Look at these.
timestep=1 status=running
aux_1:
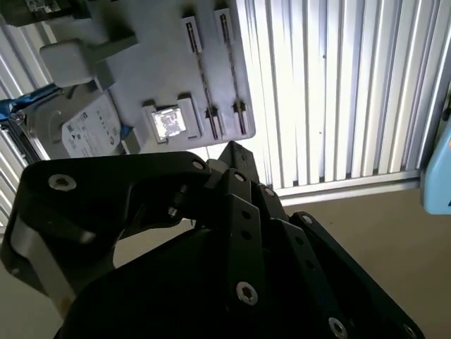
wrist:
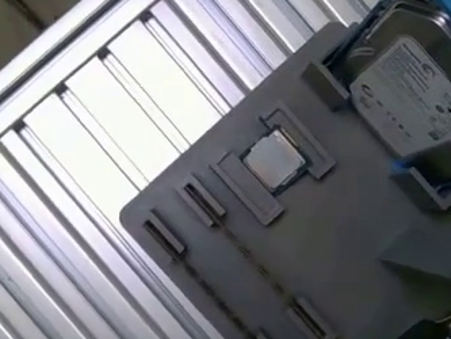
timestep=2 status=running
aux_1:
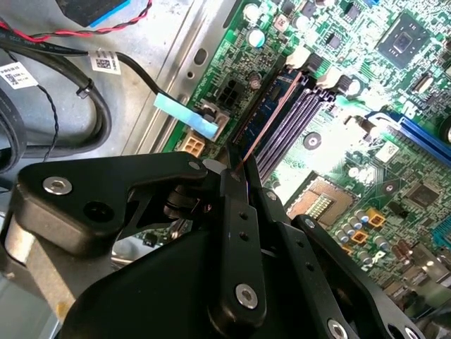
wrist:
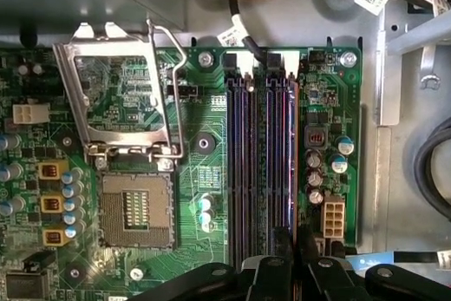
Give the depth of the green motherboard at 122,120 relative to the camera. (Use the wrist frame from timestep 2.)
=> approximately 0.181m
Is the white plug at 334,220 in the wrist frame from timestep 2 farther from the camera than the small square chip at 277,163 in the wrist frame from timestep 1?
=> no
